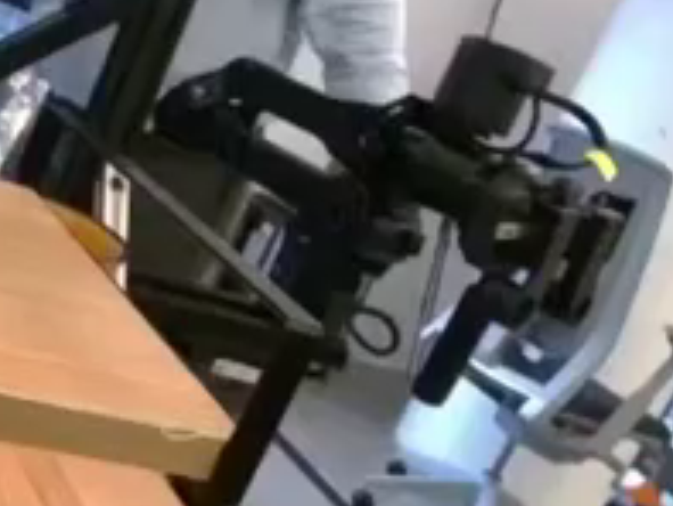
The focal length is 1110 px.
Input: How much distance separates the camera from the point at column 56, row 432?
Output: Approx. 24.0 cm
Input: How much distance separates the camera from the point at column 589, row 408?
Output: Approx. 313.5 cm
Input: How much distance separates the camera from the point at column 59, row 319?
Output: Approx. 29.2 cm
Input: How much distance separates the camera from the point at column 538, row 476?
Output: Approx. 307.5 cm
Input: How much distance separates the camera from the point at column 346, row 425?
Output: Approx. 310.4 cm
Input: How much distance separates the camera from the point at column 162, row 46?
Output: Approx. 76.6 cm
